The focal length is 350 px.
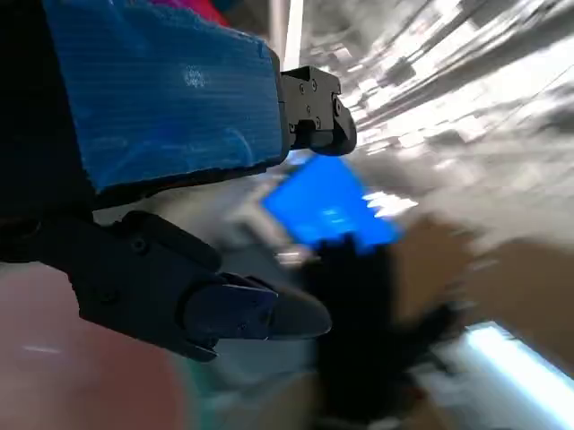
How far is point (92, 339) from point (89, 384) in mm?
42

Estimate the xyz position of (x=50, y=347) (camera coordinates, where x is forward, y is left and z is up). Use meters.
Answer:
(0.328, 0.222, -0.123)

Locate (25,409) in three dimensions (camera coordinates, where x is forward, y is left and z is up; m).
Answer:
(0.295, 0.220, -0.163)

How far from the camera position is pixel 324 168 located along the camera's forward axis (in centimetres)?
142.4

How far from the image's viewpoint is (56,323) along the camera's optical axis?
1.071ft

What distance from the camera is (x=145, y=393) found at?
33.8cm

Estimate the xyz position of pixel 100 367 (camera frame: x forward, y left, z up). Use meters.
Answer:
(0.347, 0.184, -0.150)

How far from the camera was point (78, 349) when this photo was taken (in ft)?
1.123

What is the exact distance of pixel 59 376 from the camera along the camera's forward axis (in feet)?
1.080

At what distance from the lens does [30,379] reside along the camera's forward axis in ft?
1.021

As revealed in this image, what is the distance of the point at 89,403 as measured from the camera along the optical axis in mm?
331

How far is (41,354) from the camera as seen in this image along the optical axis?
1.057 ft

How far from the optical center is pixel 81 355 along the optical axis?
34.3 cm
